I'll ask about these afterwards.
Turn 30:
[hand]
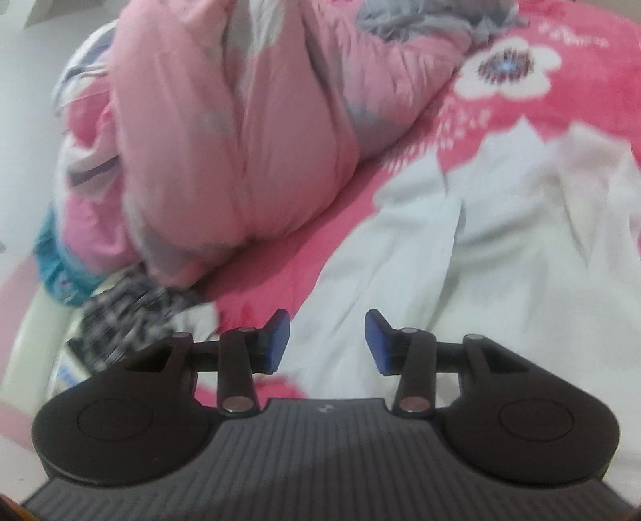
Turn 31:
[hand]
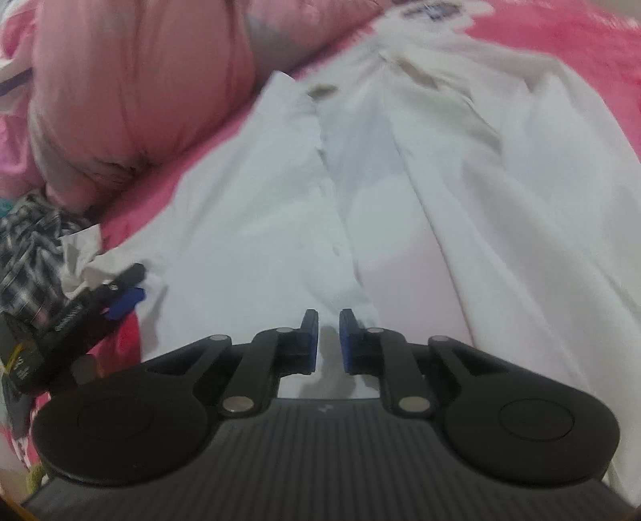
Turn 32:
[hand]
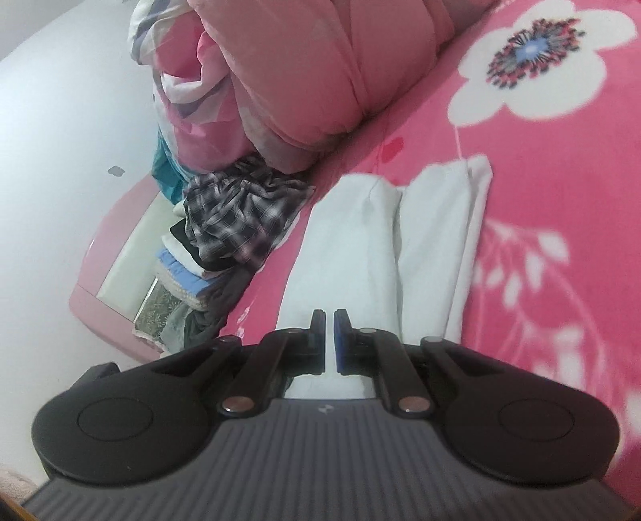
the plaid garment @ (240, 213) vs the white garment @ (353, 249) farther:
The plaid garment
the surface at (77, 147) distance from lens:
44.0 in
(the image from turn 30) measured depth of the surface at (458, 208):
12.1 in
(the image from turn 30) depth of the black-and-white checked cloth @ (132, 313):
20.2 in
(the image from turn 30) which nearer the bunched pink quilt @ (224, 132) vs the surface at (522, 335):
The surface at (522, 335)
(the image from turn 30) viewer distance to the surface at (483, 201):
11.4 in
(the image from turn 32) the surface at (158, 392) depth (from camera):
2.2 in
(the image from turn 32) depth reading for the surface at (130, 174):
48.7 in
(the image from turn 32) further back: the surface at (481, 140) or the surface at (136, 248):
The surface at (136, 248)
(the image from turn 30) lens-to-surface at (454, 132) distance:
16.1 in
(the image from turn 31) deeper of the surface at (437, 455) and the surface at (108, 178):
The surface at (108, 178)
